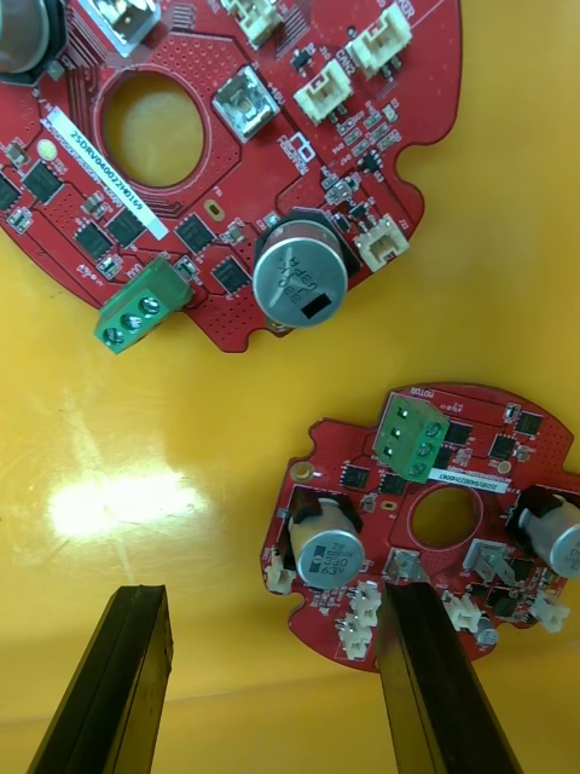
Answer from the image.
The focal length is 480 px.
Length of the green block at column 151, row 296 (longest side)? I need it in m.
0.020 meters
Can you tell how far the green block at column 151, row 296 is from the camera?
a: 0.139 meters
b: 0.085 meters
b
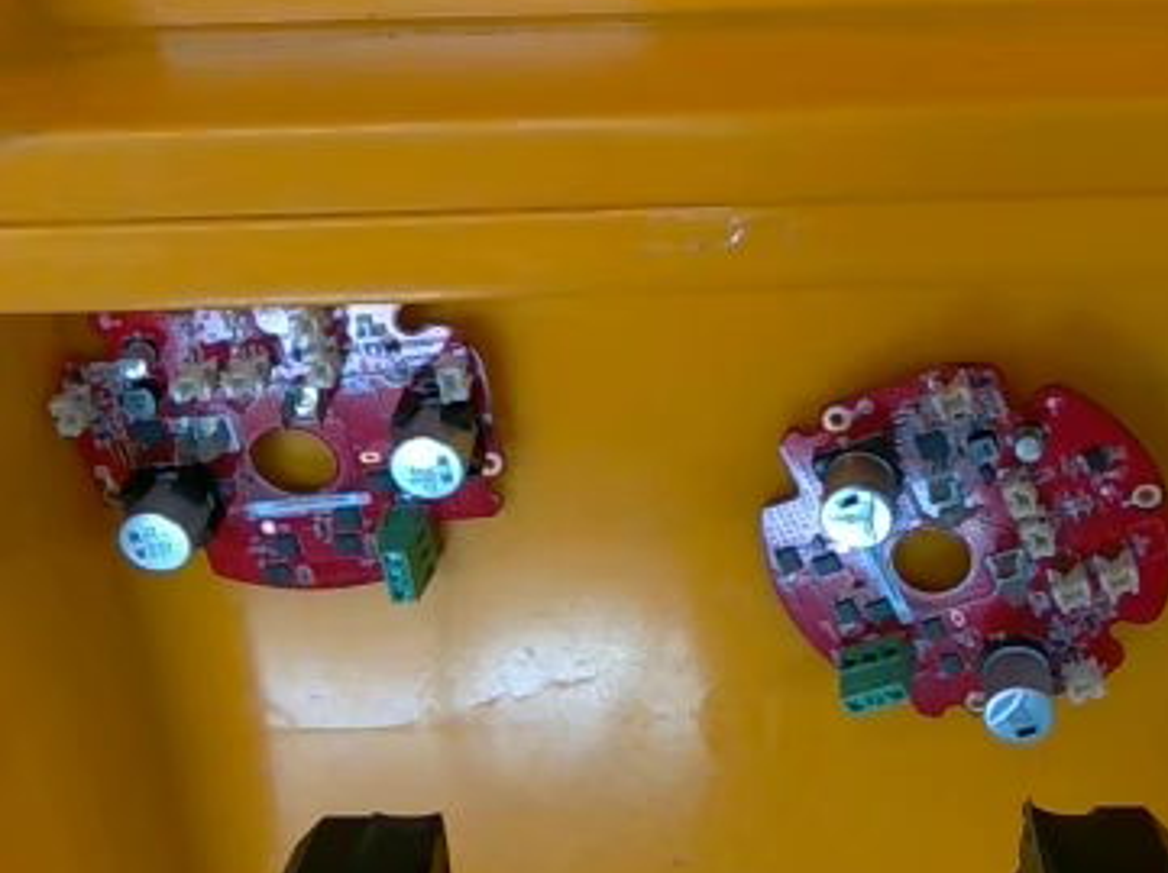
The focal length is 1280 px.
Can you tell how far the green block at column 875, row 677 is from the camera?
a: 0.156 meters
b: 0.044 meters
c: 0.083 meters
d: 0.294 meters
d
